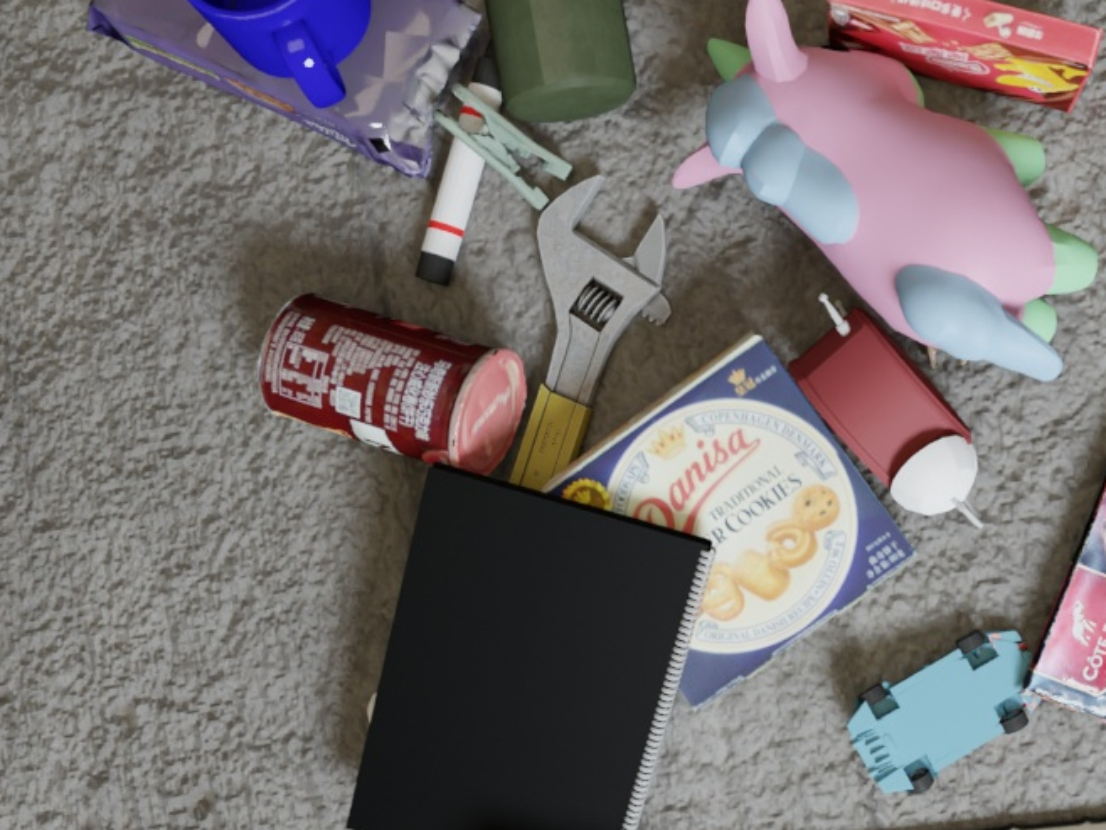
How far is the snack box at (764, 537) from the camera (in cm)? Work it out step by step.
Endpoints: (647, 408), (805, 633)
Actual size ≈ 14.4 cm
Size in the image = √((805 - 647)² + (633 - 408)²) = 275 px
Focal length ≈ 1540 px
Depth = focal length · actual size / size in the image = 1540 · 14.4 / 275 = 80.6 cm
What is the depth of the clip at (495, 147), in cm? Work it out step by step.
Endpoints: (434, 115), (550, 201)
Actual size ≈ 7.7 cm
Size in the image = √((550 - 434)² + (201 - 115)²) = 144 px
Depth = focal length · actual size / size in the image = 1540 · 7.7 / 144 = 82.3 cm
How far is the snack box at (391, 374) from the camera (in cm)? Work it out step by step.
Endpoints: (262, 349), (521, 420)
Actual size ≈ 14.1 cm
Size in the image = √((521 - 262)² + (420 - 349)²) = 269 px
Depth = focal length · actual size / size in the image = 1540 · 14.1 / 269 = 80.7 cm
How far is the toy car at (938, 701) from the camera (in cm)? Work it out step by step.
Endpoints: (854, 749), (1027, 654)
Actual size ≈ 10.5 cm
Size in the image = √((1027 - 854)² + (749 - 654)²) = 197 px
Depth = focal length · actual size / size in the image = 1540 · 10.5 / 197 = 82.1 cm
